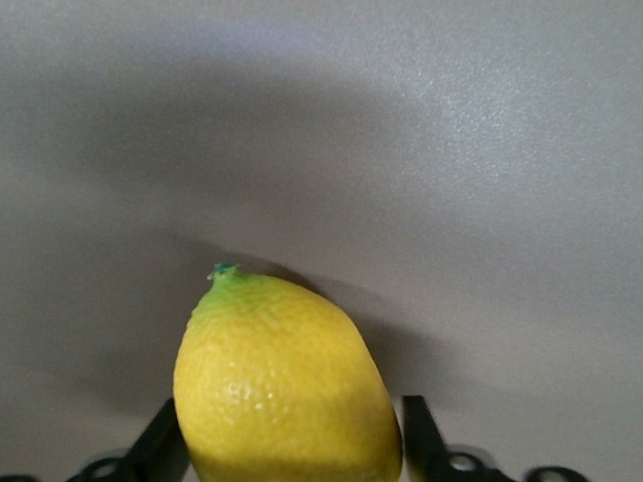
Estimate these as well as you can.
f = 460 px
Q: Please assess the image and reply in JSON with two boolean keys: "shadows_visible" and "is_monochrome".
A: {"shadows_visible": true, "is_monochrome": false}
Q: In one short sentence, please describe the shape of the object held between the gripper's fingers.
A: It is rounded and tapers to a narrow tip at the top.
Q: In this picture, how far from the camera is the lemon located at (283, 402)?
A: 4.6 inches
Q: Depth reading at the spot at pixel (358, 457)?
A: 4.7 inches
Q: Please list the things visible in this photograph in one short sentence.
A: A yellow lemon, two black gripper fingers and a plain grey surface are visible.
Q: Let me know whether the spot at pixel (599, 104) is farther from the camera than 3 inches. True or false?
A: true
